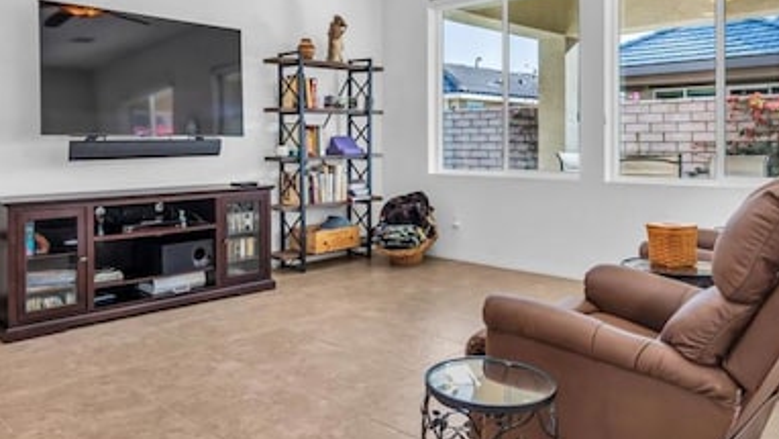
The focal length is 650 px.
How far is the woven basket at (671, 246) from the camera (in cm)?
282.4
